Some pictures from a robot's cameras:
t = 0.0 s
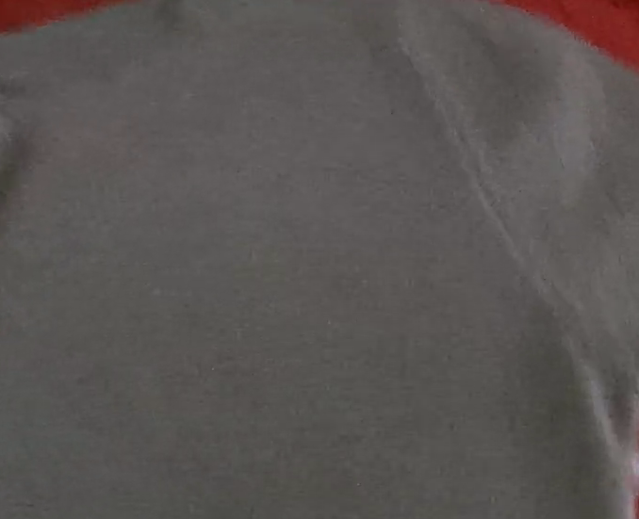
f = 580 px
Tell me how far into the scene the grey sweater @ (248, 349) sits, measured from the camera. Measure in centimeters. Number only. 18.4
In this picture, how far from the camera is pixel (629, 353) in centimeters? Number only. 15.9
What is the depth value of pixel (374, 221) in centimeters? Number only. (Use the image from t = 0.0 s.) 19.7
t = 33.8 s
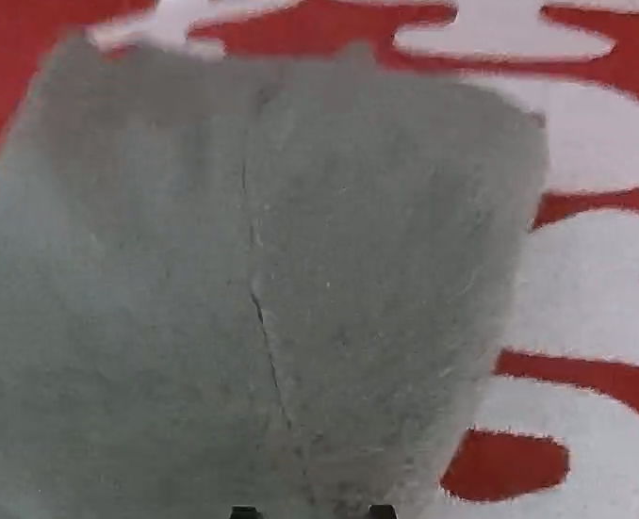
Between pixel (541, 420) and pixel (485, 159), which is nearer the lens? pixel (541, 420)
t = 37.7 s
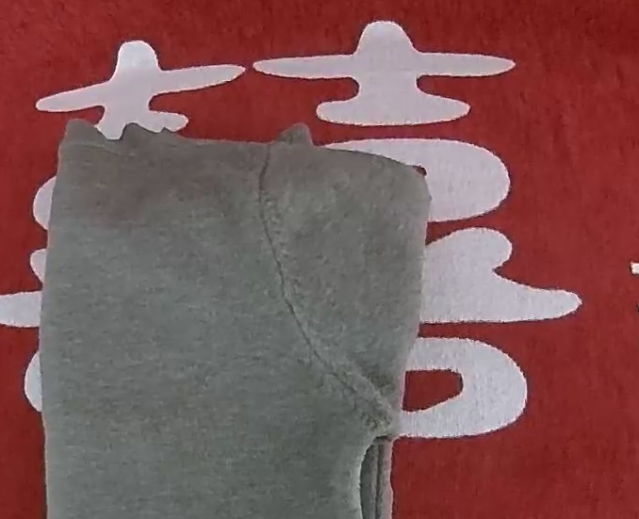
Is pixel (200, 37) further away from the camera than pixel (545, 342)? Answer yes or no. Yes.
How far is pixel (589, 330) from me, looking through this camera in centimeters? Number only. 34.6
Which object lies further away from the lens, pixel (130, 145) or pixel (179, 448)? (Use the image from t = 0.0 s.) pixel (130, 145)
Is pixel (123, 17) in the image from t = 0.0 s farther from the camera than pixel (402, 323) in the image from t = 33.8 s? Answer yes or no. Yes.
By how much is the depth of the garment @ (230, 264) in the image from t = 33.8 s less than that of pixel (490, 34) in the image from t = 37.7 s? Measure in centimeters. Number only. 21.5
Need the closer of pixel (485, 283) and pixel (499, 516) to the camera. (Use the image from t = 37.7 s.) pixel (499, 516)
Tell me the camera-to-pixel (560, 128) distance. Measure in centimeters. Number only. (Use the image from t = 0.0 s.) 20.2
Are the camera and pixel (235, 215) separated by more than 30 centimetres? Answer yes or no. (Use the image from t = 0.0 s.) No.
